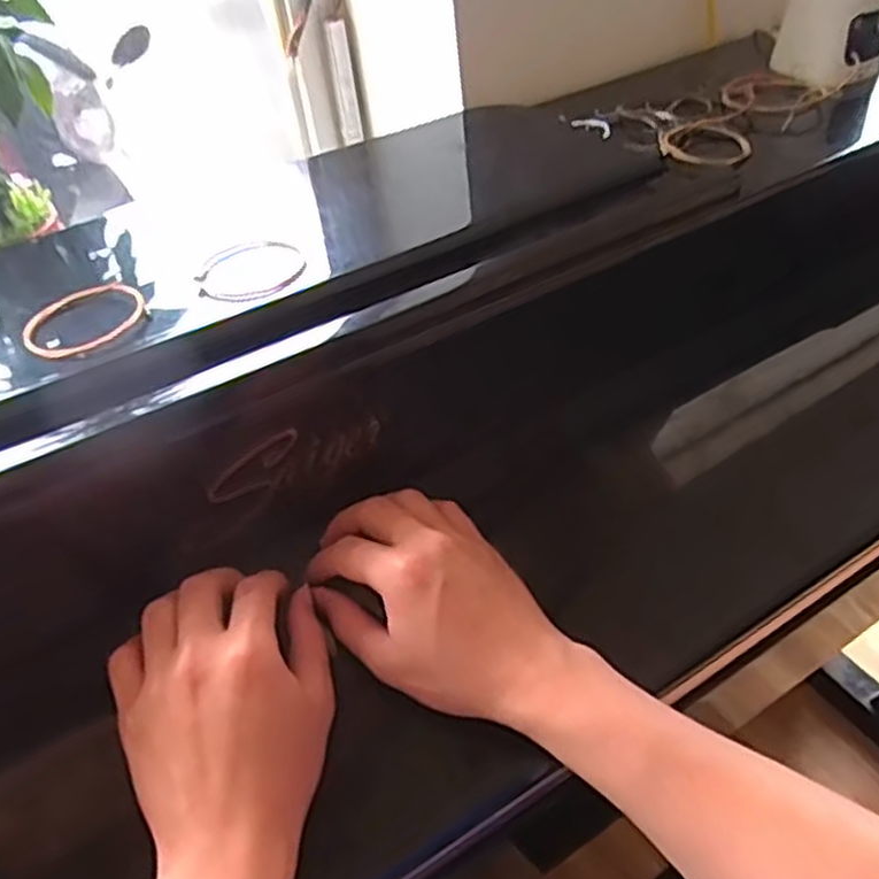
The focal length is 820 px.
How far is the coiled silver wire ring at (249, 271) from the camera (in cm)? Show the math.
Edge pixels: (195, 284), (306, 256)
Physical size ≈ 6.5 cm
Apparent size = √((306 - 195)² + (284 - 256)²) = 114 px
Depth = focal length · physical size / apparent size = 820 · 6.5 / 114 = 46.8 cm
